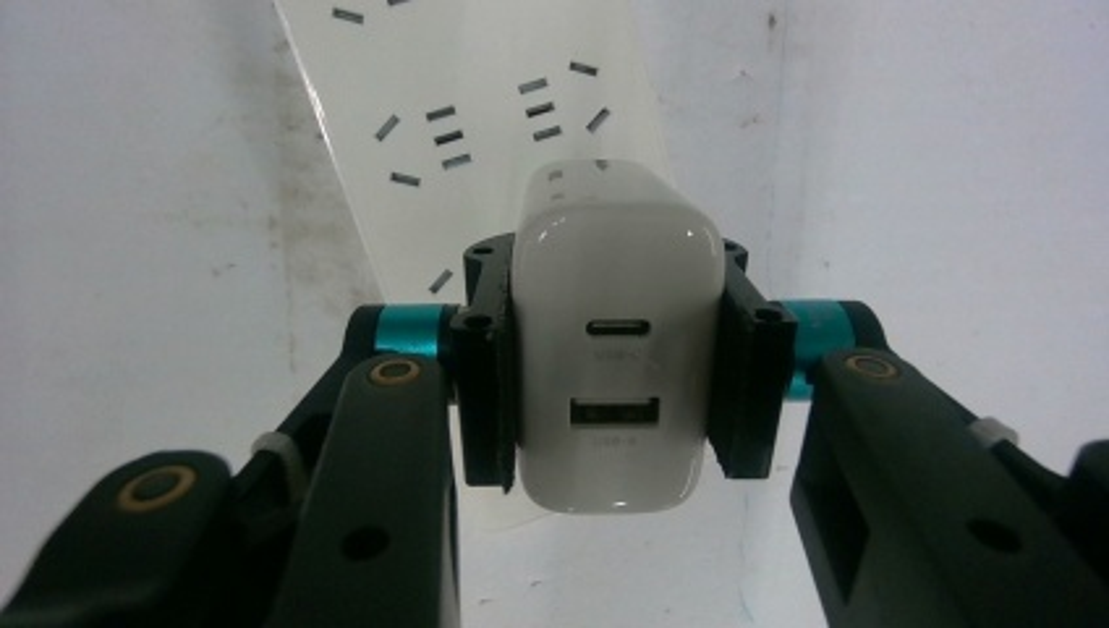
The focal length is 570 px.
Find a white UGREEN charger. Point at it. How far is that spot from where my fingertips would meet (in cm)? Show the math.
Where the fingertips would meet: pixel (598, 346), depth ≈ 11.2 cm
White UGREEN charger: pixel (618, 252), depth ≈ 7.1 cm
Ahead = object depth - fingertip depth = 7.1 - 11.2 = -4.1 cm
Right of the fingertips ≈ -0.1 cm
Down from the fingertips ≈ -1.4 cm
Straight-line distance = sqrt(ahead^2 + right^2 + down^2) = sqrt((-4.1)^2 + (-0.1)^2 + (-1.4)^2) = 4.3 cm
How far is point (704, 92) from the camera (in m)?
0.18
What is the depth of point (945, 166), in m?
0.20
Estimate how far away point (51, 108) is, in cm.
16.3
